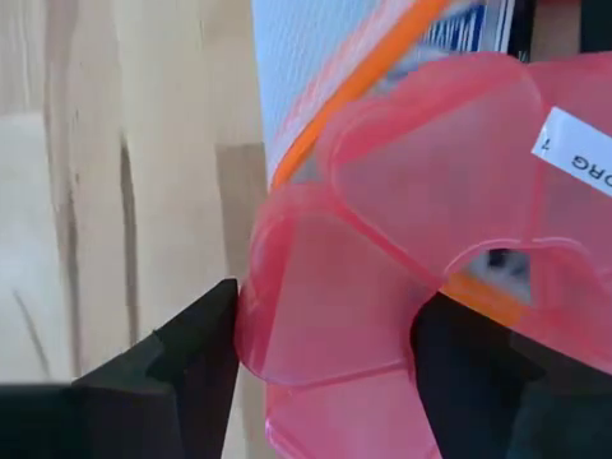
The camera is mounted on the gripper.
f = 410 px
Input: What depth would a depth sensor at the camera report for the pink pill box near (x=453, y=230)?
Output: 3.5 inches.
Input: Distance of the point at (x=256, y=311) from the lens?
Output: 3.5 inches.
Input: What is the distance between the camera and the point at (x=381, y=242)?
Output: 3.4 inches.
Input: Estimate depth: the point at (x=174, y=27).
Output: 7.5 inches.
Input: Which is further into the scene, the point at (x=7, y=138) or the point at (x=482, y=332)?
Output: The point at (x=7, y=138).
